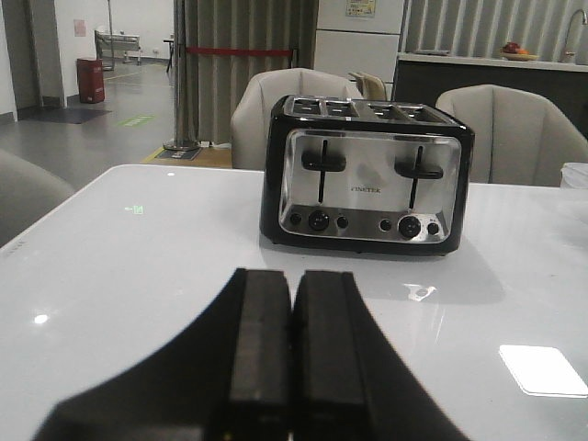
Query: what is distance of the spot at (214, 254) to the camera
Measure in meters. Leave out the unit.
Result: 0.571
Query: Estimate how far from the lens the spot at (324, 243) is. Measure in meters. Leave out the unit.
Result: 0.577
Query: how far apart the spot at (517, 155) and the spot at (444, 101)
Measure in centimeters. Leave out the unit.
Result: 27.7
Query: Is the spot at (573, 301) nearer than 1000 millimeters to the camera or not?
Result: yes
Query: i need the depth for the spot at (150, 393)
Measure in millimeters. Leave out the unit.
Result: 65
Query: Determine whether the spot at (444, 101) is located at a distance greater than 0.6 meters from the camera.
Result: yes
